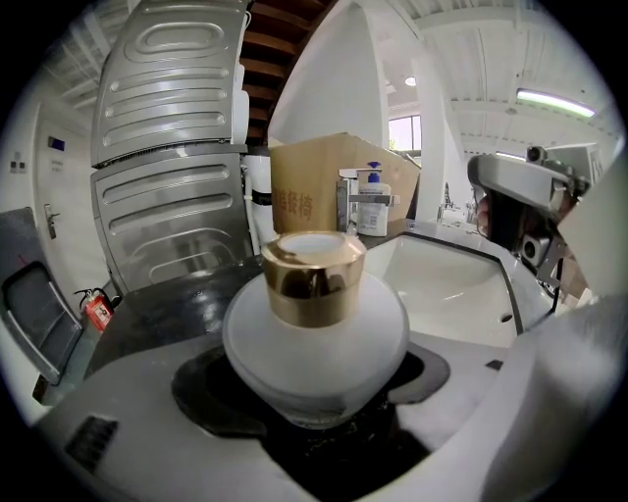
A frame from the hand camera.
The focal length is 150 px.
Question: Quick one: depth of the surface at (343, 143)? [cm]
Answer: 34.6 cm.

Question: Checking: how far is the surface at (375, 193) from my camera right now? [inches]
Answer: 14.0 in.

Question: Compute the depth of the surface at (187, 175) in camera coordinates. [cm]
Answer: 32.9 cm.

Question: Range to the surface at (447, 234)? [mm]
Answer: 411 mm.

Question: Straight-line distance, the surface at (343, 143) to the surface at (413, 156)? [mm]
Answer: 4821 mm.

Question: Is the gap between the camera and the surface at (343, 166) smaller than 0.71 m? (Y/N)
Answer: Y.

